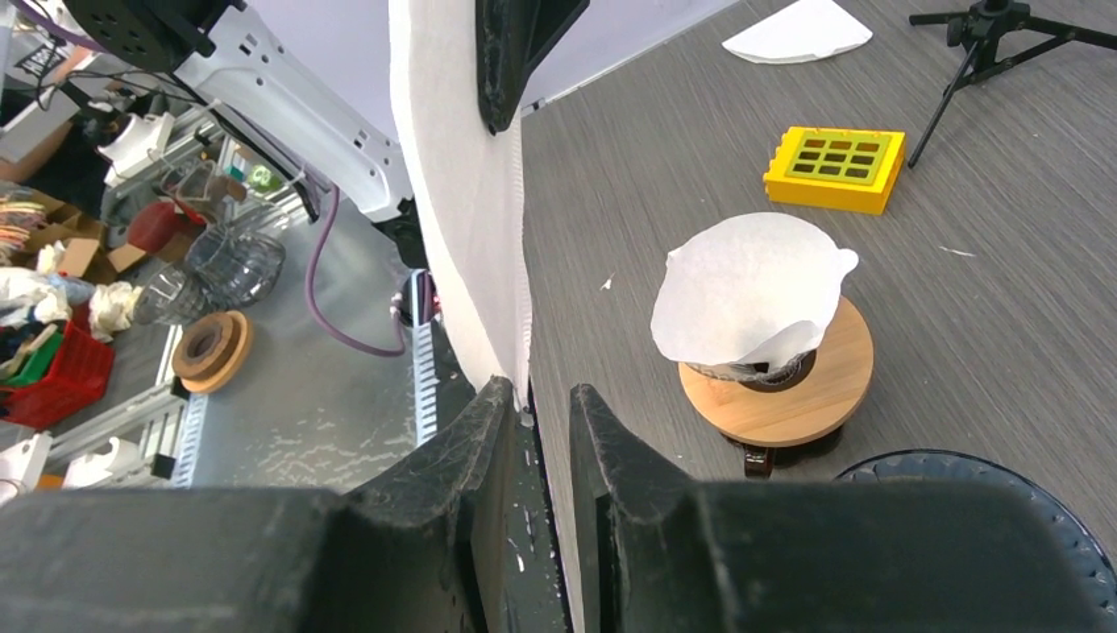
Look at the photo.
- is the small yellow block thinner than 10cm across
- yes
- Along the viewing direction, how far away is the small yellow block? [centimeters]
- approximately 48.8cm
